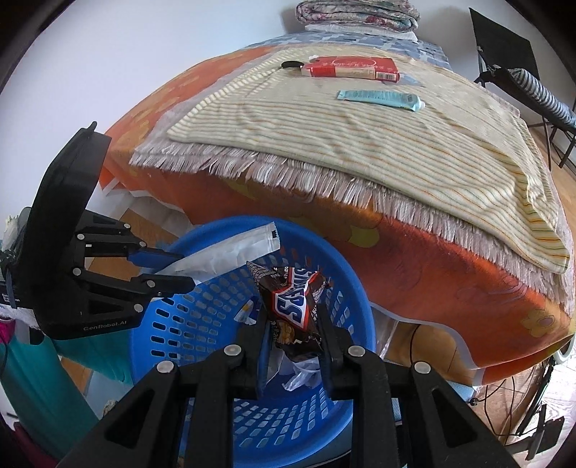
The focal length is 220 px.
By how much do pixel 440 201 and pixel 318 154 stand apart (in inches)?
4.27

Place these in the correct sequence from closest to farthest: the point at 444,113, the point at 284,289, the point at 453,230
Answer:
1. the point at 284,289
2. the point at 453,230
3. the point at 444,113

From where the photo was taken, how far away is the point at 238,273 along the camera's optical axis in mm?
321

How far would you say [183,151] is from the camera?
227mm

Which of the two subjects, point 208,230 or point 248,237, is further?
point 208,230

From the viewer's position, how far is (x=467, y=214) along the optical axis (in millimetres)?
132

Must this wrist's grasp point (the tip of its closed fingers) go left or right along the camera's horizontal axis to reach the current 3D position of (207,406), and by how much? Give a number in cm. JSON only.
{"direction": "left", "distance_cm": 2.4}

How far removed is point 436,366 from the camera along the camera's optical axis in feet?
1.07

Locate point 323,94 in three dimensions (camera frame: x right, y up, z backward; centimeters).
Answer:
(4.3, 20.3, -23.4)

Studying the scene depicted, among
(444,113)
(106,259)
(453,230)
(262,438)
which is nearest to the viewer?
(453,230)

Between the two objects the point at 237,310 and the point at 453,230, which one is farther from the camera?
the point at 237,310

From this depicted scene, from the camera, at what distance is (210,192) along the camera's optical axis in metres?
0.24

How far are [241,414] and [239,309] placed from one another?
19.7cm

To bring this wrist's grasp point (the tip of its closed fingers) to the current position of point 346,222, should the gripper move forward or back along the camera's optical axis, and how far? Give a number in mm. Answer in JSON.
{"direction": "forward", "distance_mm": 46}

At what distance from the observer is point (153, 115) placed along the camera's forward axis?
14.61 inches

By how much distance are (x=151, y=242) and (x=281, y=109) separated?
58.5 centimetres

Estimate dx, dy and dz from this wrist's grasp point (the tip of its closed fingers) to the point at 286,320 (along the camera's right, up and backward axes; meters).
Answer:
(-0.002, 0.005, 0.032)

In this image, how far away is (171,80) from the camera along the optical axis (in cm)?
59.6

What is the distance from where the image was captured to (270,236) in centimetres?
19.7

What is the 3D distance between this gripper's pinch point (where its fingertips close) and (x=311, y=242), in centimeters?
8.9

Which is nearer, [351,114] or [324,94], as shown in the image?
[351,114]

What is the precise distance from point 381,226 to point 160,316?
265 mm

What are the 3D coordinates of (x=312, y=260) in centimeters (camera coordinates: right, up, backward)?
(2.3, -1.0, -22.5)

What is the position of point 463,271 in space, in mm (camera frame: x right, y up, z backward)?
(140, -17, -138)

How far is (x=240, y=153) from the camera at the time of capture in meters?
0.20

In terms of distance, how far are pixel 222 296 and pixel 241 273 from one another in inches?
2.34

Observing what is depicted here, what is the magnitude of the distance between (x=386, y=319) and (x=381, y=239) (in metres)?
0.28
